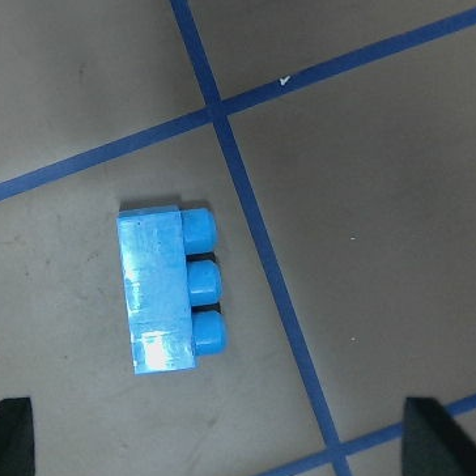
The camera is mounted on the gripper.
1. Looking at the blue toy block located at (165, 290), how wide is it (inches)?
2.2
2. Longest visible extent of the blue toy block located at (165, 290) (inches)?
3.8
